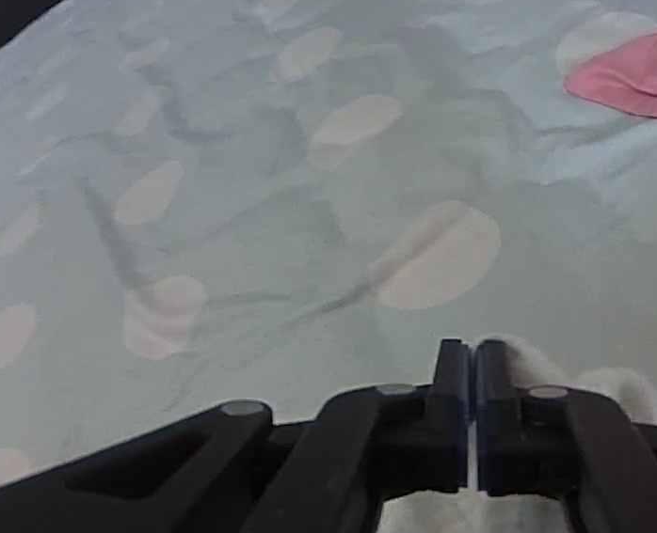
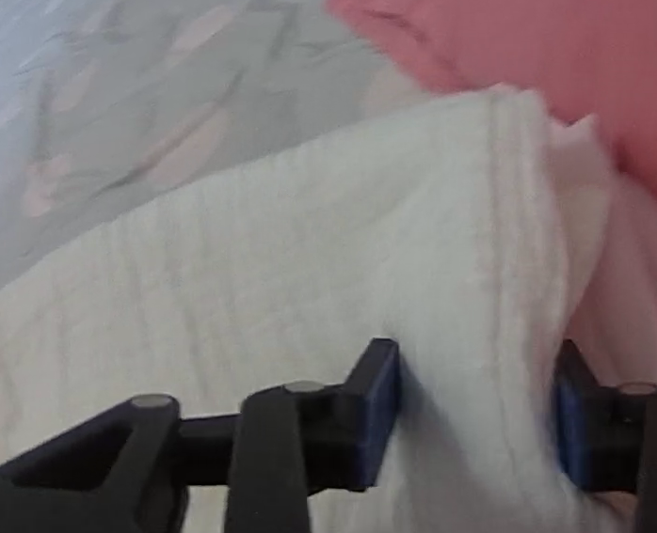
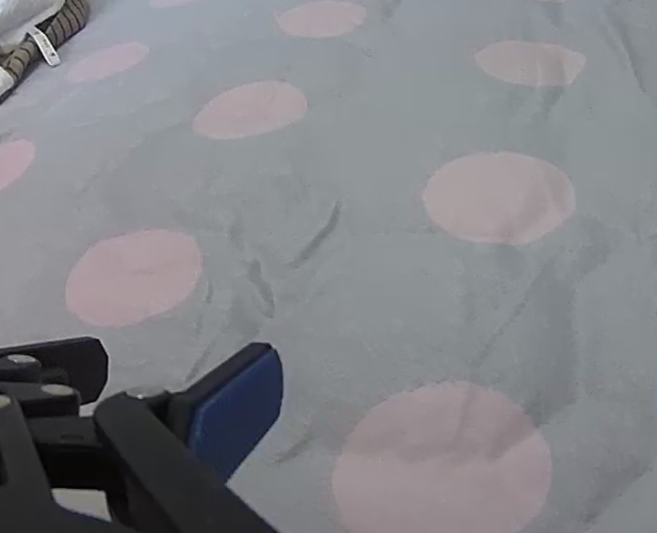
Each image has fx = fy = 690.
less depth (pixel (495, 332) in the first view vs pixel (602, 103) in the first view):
pixel (495, 332) in the first view
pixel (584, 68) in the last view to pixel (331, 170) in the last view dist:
7.1 inches
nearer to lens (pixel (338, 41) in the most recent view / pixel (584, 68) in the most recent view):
pixel (584, 68) in the most recent view
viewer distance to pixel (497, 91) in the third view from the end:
17.0 inches
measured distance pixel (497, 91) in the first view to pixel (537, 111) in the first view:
1.6 inches
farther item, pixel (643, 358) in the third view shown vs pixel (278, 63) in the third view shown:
pixel (278, 63) in the third view shown
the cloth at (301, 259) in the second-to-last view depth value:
6.4 inches
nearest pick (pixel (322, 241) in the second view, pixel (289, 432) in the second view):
pixel (289, 432) in the second view
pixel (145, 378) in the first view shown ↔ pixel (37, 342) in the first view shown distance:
5.6 inches
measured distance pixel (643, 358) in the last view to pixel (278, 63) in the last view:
13.4 inches
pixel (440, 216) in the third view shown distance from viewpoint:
12.9 inches
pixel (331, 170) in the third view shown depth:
14.7 inches
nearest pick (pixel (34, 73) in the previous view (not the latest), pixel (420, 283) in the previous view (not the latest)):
pixel (420, 283) in the previous view (not the latest)
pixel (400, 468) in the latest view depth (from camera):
9.2 inches
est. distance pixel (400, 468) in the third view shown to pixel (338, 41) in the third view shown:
14.0 inches
